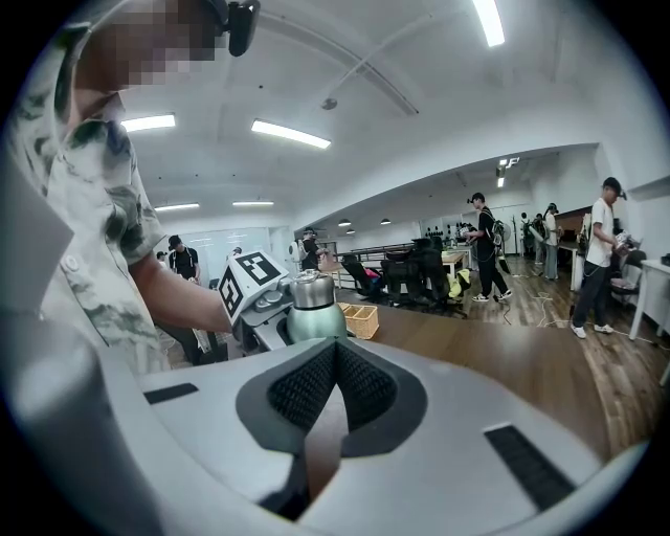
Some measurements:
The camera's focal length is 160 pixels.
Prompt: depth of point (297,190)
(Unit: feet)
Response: 18.4 ft

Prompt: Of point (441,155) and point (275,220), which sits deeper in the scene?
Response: Point (275,220)

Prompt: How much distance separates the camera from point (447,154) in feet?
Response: 6.6 ft

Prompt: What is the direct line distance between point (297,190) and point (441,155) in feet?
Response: 16.1 ft

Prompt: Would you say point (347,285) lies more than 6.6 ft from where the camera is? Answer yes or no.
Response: Yes

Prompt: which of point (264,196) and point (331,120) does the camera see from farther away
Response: Point (264,196)

